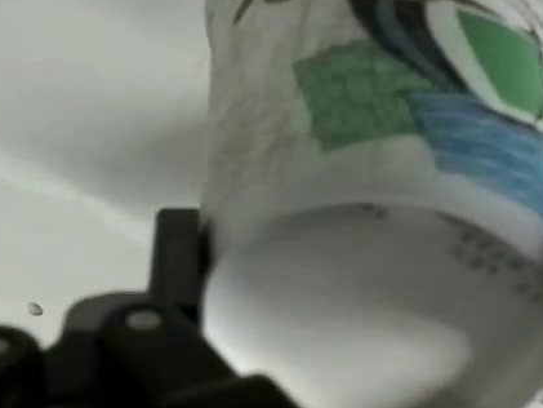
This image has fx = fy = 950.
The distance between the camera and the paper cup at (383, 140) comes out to 5.9 inches.
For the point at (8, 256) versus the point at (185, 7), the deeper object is the point at (8, 256).
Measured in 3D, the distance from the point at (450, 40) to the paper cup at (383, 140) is 1.1 inches.
